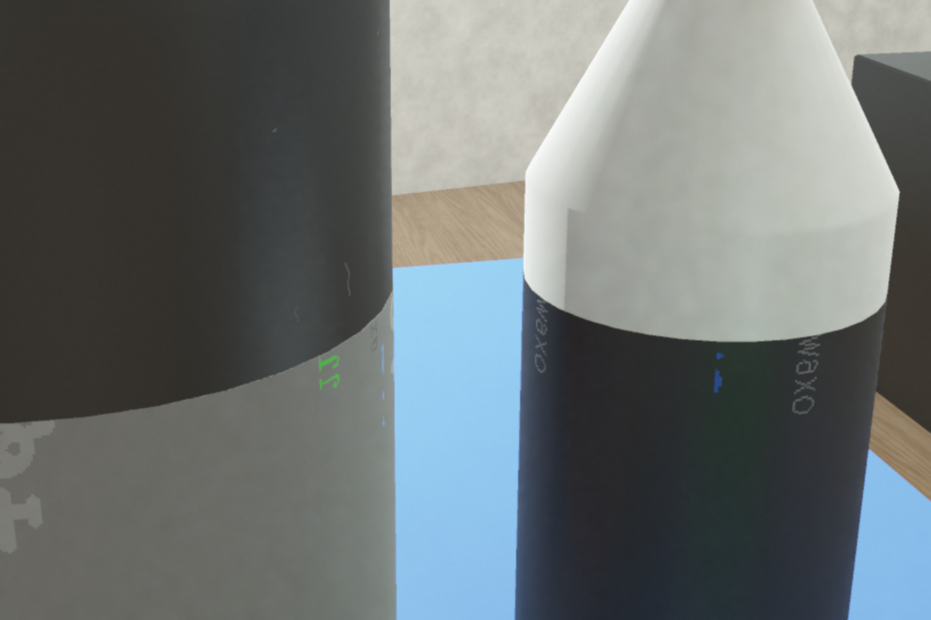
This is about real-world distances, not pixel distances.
[request] need distance point (418,87) to point (483,110)
[reply] 0.18 m
[request] Guess how far point (806,278) is from the lens.
[reply] 0.24 m
[request] Length of the straight line joining point (772,472) and point (892,41)?
[reply] 3.86 m
[request] Say how far point (404,60) is from point (806,278).
[reply] 3.14 m
[request] How far does the camera sit from point (892,41)?
[reply] 3.87 m
[request] i need the depth for point (404,60)
[reply] 3.32 m
